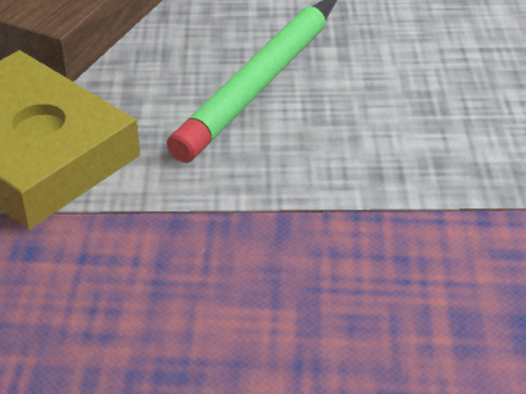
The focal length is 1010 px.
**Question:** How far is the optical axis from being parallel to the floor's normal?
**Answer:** 48°

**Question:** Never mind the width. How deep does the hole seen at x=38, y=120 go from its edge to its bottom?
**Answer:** 5mm

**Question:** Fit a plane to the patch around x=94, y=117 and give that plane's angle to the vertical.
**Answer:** 90°

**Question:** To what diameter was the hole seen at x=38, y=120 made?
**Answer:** 20mm

